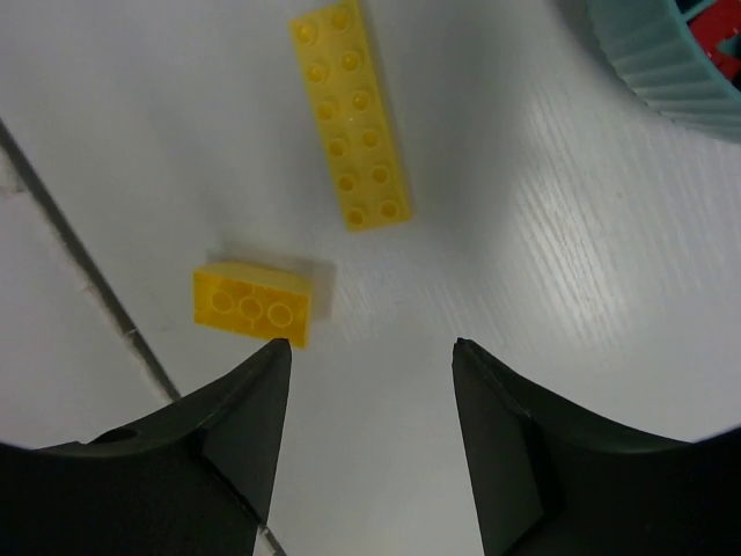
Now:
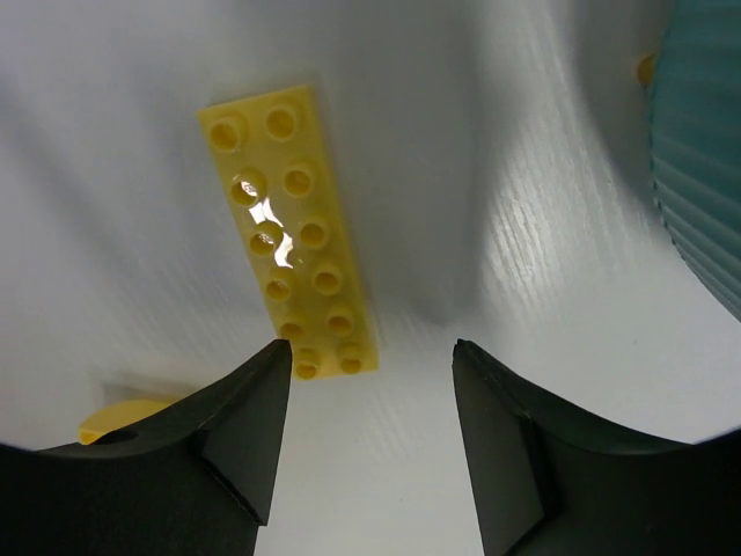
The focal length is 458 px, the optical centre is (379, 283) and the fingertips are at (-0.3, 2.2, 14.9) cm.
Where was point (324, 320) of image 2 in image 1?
[369, 173]
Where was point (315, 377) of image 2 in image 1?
[361, 223]
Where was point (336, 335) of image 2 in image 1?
[378, 185]
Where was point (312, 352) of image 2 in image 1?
[360, 203]
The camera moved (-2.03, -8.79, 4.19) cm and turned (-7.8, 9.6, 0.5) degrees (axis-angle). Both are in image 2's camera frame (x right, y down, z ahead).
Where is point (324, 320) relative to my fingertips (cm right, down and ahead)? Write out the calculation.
Same point in image 1: (369, 173)
Lens distortion: small
Corrected for the turn = (369, 173) rotated by (7.8, -9.6, -0.5) degrees = (288, 102)
Disparity in y = 102 - 320 = -218 px
Pixels from centre = 102 - 283 = -181 px
Depth = (focal length × move down - pixels from centre × move ahead) / disparity = (458 × (-8.79) - (-181) × 4.19) / (-218) = (-4025.82 - (-758.39)) / (-218) = -3267.43 / (-218) = 15.0 cm
Right of the camera = (x - centre x) × depth / focal length = (324 - 379) × 15.0 / 458 = -1.8 cm
Down from the camera = (y - centre y) × depth / focal length = (320 - 283) × 15.0 / 458 = 1.2 cm
From the fingertips = (right, down, depth) - fingertips = (-1.8, 1.2, 15.0) - (-0.3, 2.2, 14.9) = (-1.5, -1.0, 0.1) cm
If I closed now, would that point be between the fingertips? maybe
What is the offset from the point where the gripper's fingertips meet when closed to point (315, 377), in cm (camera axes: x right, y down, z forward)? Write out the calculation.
Same point in image 1: (361, 223)
Lens distortion: small
Corrected for the turn = (361, 223) rotated by (7.8, -9.6, -0.5) degrees = (280, 156)
Disparity in y = 156 - 377 = -221 px
Pixels from centre = 156 - 283 = -127 px
Depth = (focal length × move down - pixels from centre × move ahead) / disparity = (458 × (-8.79) - (-127) × 4.19) / (-221) = (-4025.82 - (-532.13)) / (-221) = -3493.69 / (-221) = 15.8 cm
Right of the camera = (x - centre x) × depth / focal length = (315 - 379) × 15.8 / 458 = -2.2 cm
Down from the camera = (y - centre y) × depth / focal length = (377 - 283) × 15.8 / 458 = 3.2 cm
From the fingertips = (right, down, depth) - fingertips = (-2.2, 3.2, 15.8) - (-0.3, 2.2, 14.9) = (-1.9, 1.0, 0.9) cm
If I closed now, would that point be between the fingertips? maybe
